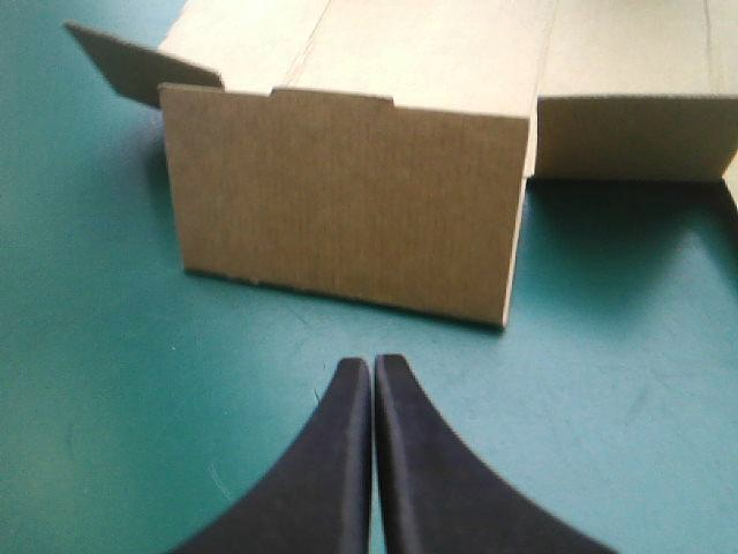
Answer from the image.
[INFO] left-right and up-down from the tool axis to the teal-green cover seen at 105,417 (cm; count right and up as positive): [-10.8, -7.8]
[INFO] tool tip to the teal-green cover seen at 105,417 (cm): 16.6
